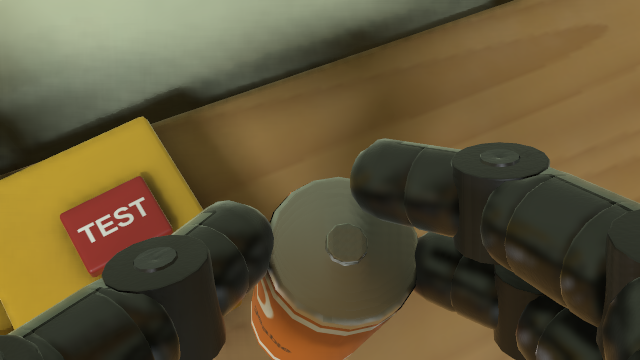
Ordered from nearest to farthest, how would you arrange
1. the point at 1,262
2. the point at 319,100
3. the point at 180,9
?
the point at 1,262 < the point at 180,9 < the point at 319,100

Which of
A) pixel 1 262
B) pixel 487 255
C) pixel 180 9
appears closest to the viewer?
pixel 487 255

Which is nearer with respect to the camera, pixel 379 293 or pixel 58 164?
pixel 379 293

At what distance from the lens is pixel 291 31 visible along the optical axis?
1.008ft

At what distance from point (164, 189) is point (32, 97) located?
0.082 meters

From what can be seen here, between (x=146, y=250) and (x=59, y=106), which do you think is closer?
(x=146, y=250)

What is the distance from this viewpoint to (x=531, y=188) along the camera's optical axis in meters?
0.092

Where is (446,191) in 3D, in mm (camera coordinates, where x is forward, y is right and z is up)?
(103, 22, -2)

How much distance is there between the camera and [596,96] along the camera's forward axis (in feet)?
1.073

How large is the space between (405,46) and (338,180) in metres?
0.211

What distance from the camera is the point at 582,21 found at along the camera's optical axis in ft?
1.149

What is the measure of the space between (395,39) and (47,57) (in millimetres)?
199

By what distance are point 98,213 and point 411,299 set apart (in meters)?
0.135

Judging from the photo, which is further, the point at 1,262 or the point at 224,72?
the point at 224,72

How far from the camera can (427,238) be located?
0.418ft

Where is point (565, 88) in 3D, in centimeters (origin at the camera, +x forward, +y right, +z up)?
(32.7, 13.3, 5.0)

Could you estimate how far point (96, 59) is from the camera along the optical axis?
25.9cm

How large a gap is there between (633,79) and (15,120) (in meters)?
0.318

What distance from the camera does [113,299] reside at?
0.095 metres

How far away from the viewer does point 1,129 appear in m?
0.269

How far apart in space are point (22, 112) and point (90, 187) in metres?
0.068

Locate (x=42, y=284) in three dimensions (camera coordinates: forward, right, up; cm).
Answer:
(20.9, -9.6, -3.6)

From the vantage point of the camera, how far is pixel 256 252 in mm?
117
